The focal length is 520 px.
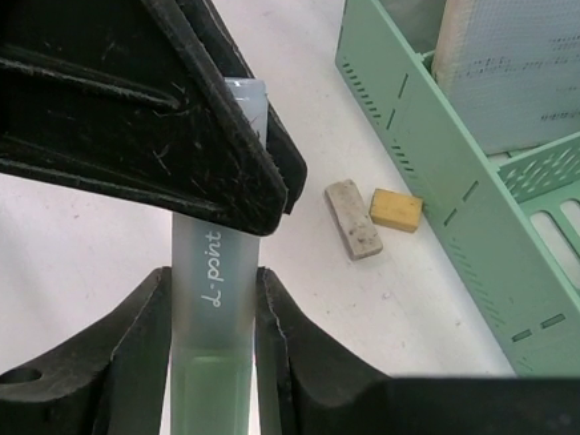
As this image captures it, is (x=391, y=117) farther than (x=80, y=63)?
Yes

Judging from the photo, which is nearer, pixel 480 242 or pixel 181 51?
pixel 181 51

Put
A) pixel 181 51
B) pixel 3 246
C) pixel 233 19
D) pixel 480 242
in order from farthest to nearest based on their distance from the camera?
pixel 233 19
pixel 3 246
pixel 480 242
pixel 181 51

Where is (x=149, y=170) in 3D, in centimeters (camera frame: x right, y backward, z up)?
(-3.3, -12.1, 1.1)

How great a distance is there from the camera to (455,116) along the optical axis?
0.976ft

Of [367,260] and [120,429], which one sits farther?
[367,260]

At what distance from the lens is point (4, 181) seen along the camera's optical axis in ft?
1.204

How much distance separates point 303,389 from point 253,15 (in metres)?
0.422

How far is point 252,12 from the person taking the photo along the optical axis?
44.4 centimetres

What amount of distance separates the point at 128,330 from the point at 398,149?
0.305m

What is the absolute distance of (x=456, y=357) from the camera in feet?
1.081

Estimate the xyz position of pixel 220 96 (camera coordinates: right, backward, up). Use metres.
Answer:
(-0.016, -0.116, 0.027)

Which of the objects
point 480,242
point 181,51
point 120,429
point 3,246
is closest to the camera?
point 120,429

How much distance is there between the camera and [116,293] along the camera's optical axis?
335 millimetres

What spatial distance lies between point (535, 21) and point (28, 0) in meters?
0.272

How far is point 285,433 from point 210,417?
8.5cm

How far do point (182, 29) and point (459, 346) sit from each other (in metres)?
0.282

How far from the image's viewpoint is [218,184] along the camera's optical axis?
12.1cm

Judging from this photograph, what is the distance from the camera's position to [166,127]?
11.8 centimetres

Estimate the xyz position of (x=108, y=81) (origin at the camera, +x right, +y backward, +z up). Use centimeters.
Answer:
(-4.1, -11.4, 3.1)

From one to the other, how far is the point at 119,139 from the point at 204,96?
0.023m

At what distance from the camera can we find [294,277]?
0.346m

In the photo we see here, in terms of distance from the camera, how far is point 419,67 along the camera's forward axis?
311 millimetres
